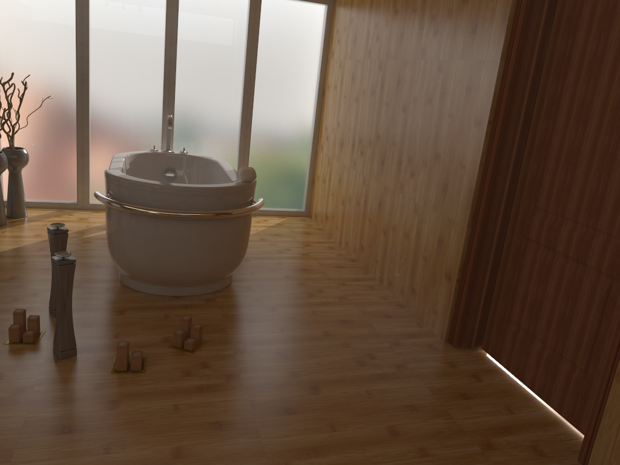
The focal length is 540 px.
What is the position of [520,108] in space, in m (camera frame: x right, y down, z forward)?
(1.01, -0.59, 2.57)

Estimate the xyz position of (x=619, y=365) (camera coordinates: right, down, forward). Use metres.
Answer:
(1.09, 0.47, 1.89)

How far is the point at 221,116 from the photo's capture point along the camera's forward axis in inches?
190

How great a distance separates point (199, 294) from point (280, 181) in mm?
2171

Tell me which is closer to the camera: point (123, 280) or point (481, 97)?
point (481, 97)

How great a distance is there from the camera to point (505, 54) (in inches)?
100

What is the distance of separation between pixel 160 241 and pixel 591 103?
2.16 meters

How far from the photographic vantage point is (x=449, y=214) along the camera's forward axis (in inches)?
116

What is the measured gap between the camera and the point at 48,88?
4.36m

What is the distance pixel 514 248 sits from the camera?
266 cm

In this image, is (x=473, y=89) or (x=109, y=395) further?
(x=473, y=89)

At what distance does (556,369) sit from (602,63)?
4.30ft

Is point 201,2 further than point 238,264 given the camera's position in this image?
Yes

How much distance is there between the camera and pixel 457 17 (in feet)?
9.52

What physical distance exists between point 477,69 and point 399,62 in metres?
0.91

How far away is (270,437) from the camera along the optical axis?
2017 mm

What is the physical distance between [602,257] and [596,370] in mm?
462

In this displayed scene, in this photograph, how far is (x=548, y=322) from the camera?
2433mm

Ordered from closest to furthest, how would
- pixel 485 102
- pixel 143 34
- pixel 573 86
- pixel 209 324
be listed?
pixel 573 86
pixel 485 102
pixel 209 324
pixel 143 34

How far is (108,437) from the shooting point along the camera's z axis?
6.29 feet

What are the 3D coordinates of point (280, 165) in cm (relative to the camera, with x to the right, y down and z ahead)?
(-29, -64, 512)

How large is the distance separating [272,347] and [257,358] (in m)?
0.13

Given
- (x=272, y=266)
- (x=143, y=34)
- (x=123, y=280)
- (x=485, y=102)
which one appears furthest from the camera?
(x=143, y=34)
